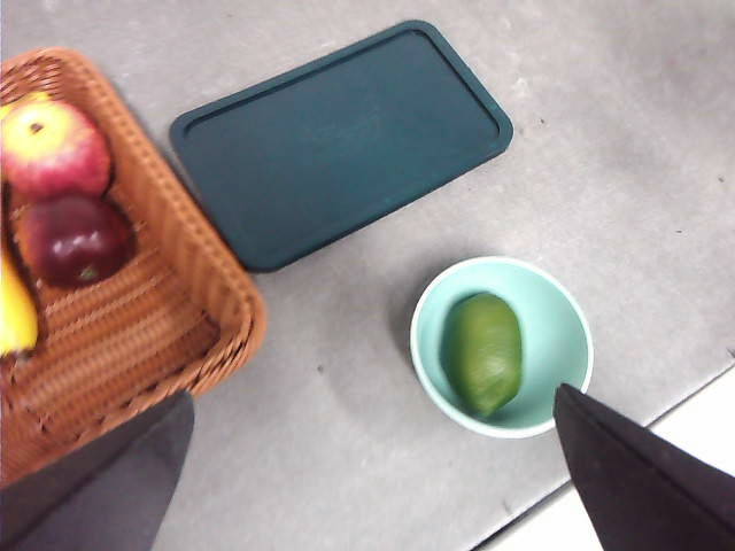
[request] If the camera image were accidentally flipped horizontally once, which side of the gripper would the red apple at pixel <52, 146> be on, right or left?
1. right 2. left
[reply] 1
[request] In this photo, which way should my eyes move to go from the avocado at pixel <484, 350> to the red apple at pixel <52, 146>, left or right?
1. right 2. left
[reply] 2
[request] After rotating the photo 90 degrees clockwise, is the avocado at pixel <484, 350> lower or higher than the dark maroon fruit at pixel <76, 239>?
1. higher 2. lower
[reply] 2
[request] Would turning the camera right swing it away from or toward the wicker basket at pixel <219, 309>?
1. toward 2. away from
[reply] 2
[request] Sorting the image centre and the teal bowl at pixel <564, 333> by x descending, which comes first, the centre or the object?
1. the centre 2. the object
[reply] 2
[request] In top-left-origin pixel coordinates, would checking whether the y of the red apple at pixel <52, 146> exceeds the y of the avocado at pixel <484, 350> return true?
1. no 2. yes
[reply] 1
